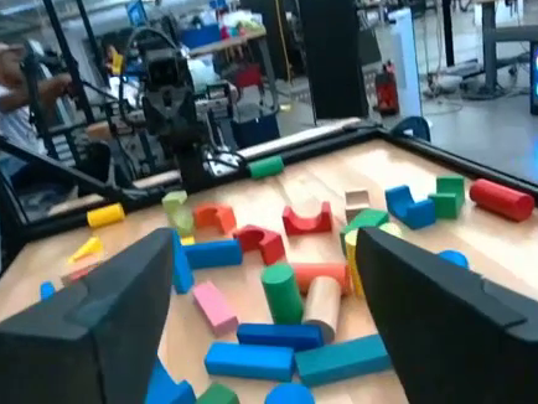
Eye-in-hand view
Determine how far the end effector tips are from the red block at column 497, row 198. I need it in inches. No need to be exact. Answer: 17 inches
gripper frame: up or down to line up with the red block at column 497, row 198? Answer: down
